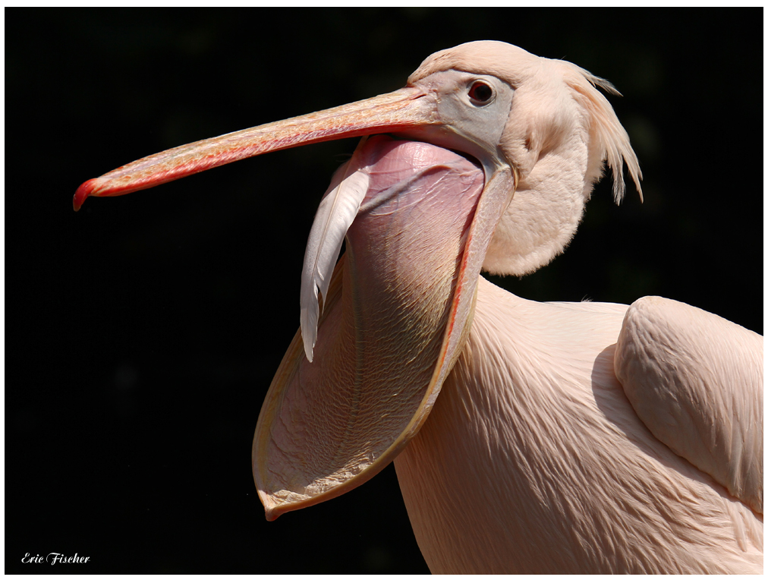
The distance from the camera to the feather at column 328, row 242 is 104.3 cm.
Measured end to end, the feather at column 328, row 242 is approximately 21.0 cm.
